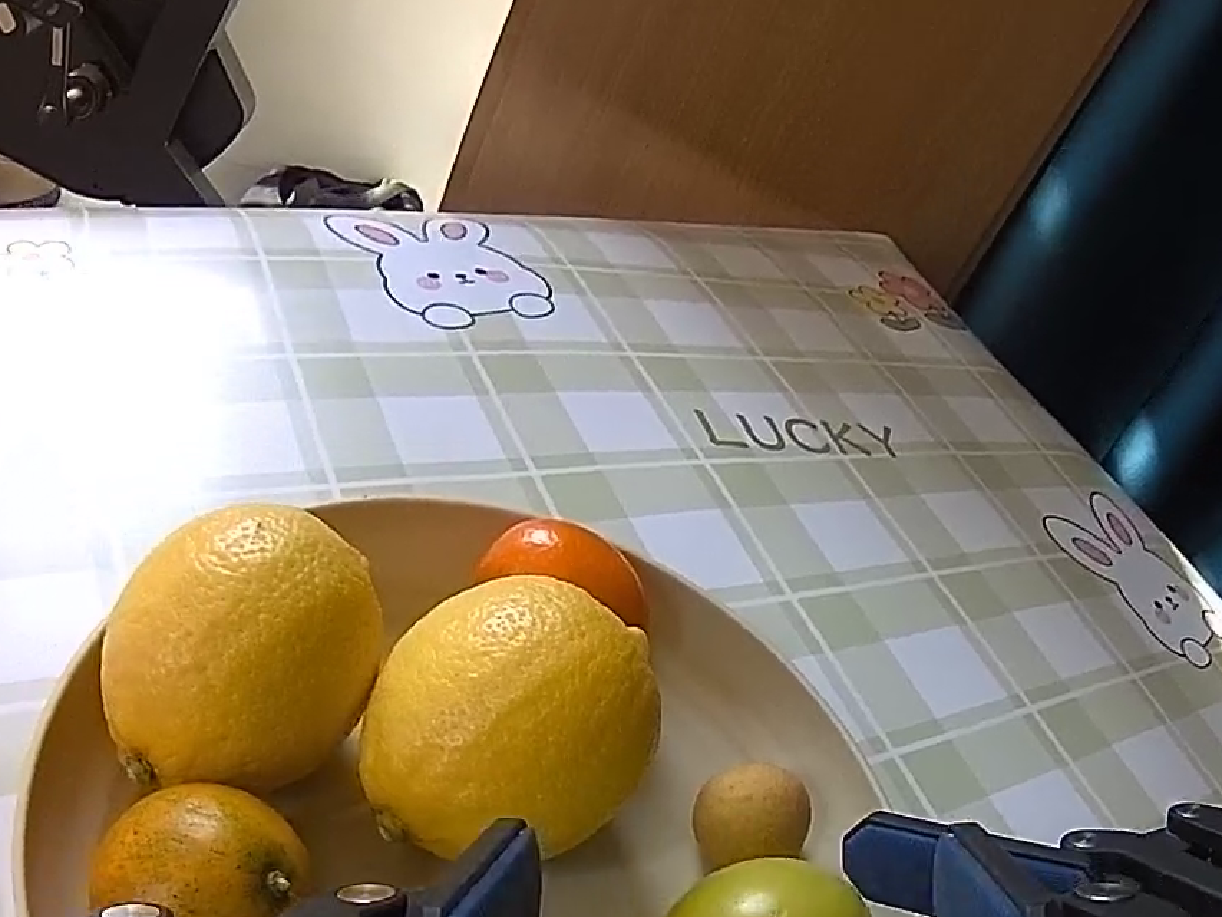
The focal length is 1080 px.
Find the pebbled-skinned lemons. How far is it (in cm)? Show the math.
Position in the image: (511, 721)
Edge pixels: (365, 717), (659, 717)
Apparent size = 659 - 365 = 294 px
Actual size ~ 5.8 cm
Depth = focal length * actual size / apparent size = 1080 * 5.8 / 294 = 21.3 cm
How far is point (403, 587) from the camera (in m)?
0.26
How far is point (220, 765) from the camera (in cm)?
18.3
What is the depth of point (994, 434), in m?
0.48
